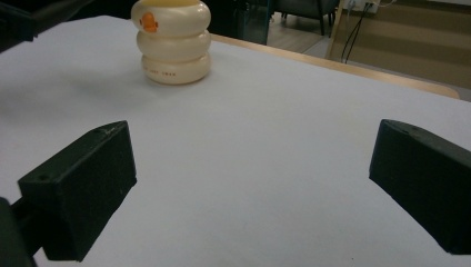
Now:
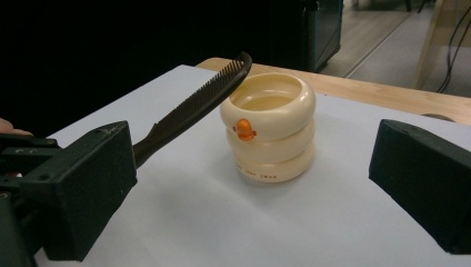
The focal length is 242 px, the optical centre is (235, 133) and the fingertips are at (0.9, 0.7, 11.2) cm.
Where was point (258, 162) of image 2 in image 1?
[161, 61]
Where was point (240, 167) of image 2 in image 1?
[146, 68]
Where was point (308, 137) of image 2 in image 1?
[204, 44]
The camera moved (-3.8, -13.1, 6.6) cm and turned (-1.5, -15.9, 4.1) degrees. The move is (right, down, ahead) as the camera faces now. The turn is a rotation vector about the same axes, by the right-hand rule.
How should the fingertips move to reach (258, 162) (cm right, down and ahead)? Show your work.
In image 1: (161, 61)
Lens distortion: small
Corrected for the turn = (161, 61) rotated by (1.5, 15.9, -4.1) degrees = (225, 60)
Disparity in y = 60 - 162 = -102 px
Pixels from centre = 60 - 133 = -73 px
Depth = (focal length * move down - pixels from centre * move ahead) / disparity = (242 * (-13.1) - (-73) * 6.6) / (-102) = (-3170.2 - (-481.8)) / (-102) = -2688.4 / (-102) = 26.4 cm
Right of the camera = (x - centre x) * depth / focal length = (258 - 235) * 26.4 / 242 = 2.5 cm
Down from the camera = (y - centre y) * depth / focal length = (162 - 133) * 26.4 / 242 = 3.2 cm
From the fingertips = (right, down, depth) - fingertips = (2.5, 3.2, 26.4) - (0.9, 0.7, 11.2) = (1.6, 2.5, 15.2) cm
Would the fingertips close on that exact spot? no
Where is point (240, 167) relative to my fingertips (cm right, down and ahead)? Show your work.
In image 1: (146, 68)
Lens distortion: small
Corrected for the turn = (146, 68) rotated by (1.5, 15.9, -4.1) degrees = (212, 69)
Disparity in y = 69 - 167 = -98 px
Pixels from centre = 69 - 133 = -64 px
Depth = (focal length * move down - pixels from centre * move ahead) / disparity = (242 * (-13.1) - (-64) * 6.6) / (-98) = (-3170.2 - (-422.4)) / (-98) = -2747.8 / (-98) = 28.0 cm
Right of the camera = (x - centre x) * depth / focal length = (240 - 235) * 28.0 / 242 = 0.6 cm
Down from the camera = (y - centre y) * depth / focal length = (167 - 133) * 28.0 / 242 = 3.9 cm
From the fingertips = (right, down, depth) - fingertips = (0.6, 3.9, 28.0) - (0.9, 0.7, 11.2) = (-0.3, 3.2, 16.8) cm
Would the fingertips close on that exact spot? no
